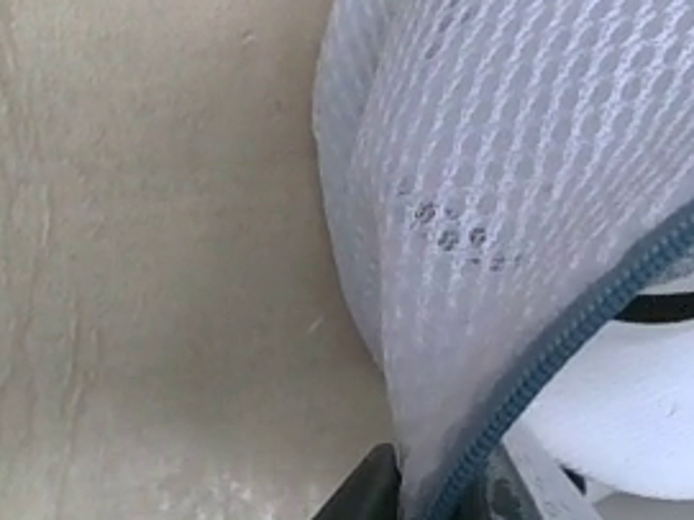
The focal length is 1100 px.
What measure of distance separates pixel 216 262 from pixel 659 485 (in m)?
0.105

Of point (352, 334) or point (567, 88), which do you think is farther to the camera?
point (352, 334)

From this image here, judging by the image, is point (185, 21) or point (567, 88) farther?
point (185, 21)

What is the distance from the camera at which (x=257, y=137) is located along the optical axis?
0.724ft

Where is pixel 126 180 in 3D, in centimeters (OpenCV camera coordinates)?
(-4.0, -1.5, 21.1)

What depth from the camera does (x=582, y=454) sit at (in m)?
0.225

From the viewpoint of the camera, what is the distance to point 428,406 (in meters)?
0.118

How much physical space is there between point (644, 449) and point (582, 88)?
132 mm

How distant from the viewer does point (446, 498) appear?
0.113 meters

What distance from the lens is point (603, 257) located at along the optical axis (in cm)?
10.4

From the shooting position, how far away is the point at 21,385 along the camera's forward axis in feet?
0.680

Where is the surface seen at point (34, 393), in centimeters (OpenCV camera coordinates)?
(-5.6, 2.4, 20.8)

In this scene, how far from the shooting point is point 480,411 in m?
0.110

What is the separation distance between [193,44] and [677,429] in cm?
12.6

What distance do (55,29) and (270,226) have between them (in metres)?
0.053

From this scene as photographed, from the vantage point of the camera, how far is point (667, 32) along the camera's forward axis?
11.2 cm

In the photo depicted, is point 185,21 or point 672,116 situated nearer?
point 672,116

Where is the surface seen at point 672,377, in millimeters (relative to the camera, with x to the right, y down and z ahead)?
(68, 25, 222)

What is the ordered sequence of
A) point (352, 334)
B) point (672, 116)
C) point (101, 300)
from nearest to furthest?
point (672, 116) < point (101, 300) < point (352, 334)

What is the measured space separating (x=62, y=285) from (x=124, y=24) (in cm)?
4.9

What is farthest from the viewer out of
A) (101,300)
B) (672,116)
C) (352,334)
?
(352,334)

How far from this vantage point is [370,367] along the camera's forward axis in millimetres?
234
